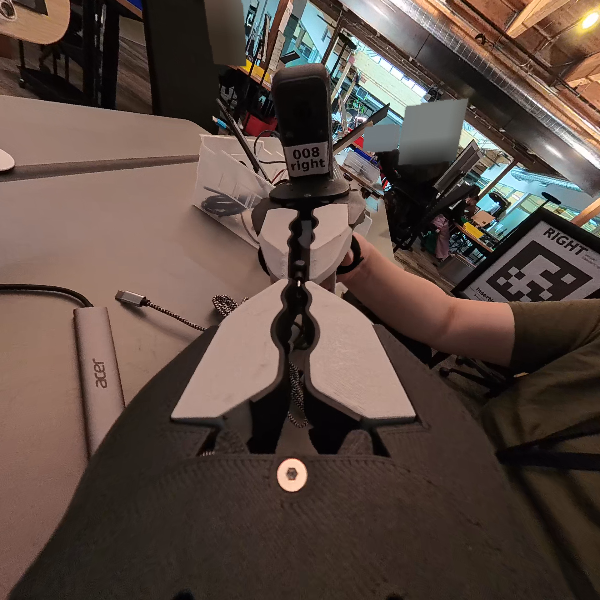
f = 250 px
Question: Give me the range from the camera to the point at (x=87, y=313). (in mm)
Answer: Somewhere near 197 millimetres.

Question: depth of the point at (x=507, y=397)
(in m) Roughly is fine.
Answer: 0.40 metres from the camera.

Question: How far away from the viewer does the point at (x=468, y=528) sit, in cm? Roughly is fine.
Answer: Maybe 4 centimetres.

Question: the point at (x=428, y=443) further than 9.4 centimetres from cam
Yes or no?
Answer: no

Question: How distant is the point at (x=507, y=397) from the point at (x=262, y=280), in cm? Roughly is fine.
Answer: Straight line: 42 centimetres.

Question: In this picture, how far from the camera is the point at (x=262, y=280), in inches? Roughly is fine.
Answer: About 14 inches from the camera.

